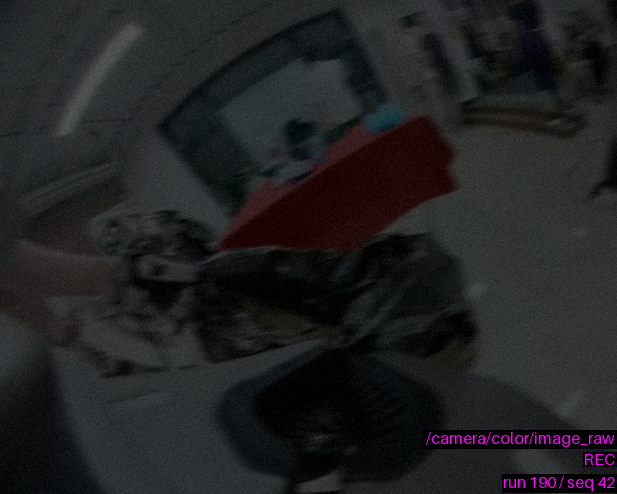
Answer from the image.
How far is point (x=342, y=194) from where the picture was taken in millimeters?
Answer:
About 552 mm.
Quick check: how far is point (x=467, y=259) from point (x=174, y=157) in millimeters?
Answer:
About 3883 mm.
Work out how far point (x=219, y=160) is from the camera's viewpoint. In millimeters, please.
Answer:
About 2990 mm.
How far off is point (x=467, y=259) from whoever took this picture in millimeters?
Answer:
About 799 mm.
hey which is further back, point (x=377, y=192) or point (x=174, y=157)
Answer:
Point (x=174, y=157).
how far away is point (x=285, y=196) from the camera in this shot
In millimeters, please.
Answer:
About 556 mm.
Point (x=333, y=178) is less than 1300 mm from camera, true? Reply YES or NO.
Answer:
YES.
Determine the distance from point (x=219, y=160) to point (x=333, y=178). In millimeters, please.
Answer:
About 3224 mm.
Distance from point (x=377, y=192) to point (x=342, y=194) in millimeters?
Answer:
About 112 mm.
